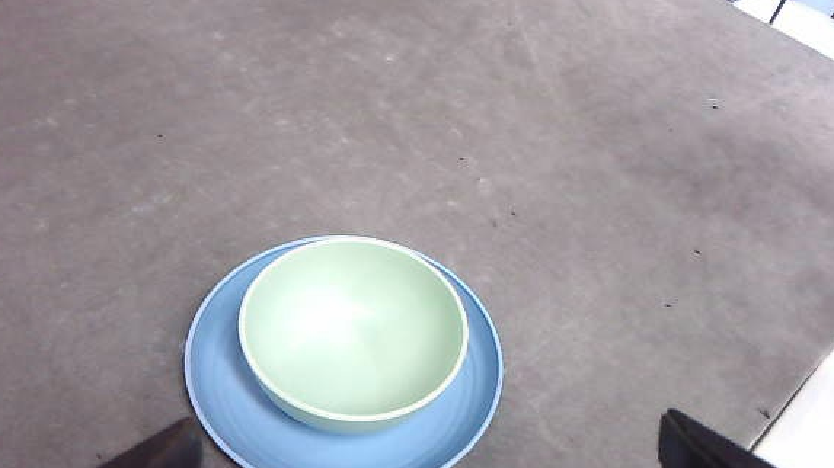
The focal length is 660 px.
L/R of the green bowl at pixel (352, 332) w.r.t. gripper = left
gripper approach offset of the green bowl at pixel (352, 332) = 31 centimetres
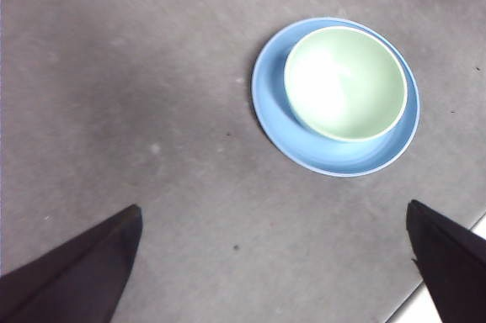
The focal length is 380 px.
L/R of the bowl at pixel (345, 83) w.r.t. gripper = right
gripper approach offset of the bowl at pixel (345, 83) = 36 centimetres
